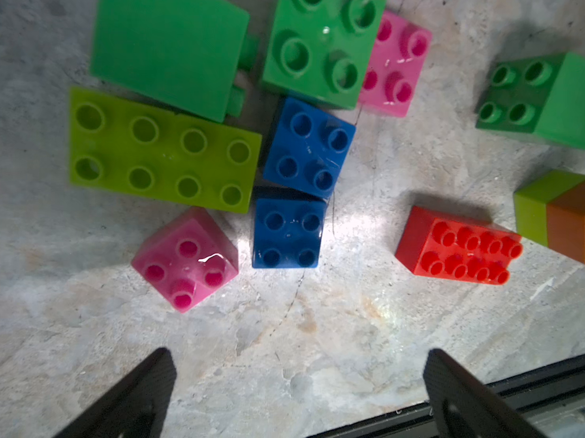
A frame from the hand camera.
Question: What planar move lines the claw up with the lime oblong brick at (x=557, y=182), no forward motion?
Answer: Right: 15.6 cm and up: 2.8 cm.

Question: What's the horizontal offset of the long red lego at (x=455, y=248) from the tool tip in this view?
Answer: Right: 8.7 cm.

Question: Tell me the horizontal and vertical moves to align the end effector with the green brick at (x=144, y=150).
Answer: Left: 5.5 cm and up: 6.2 cm.

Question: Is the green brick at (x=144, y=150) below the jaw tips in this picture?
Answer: No.

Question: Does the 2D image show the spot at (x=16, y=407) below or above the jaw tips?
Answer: Below.

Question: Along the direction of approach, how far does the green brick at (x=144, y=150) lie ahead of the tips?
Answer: Around 3.0 cm.

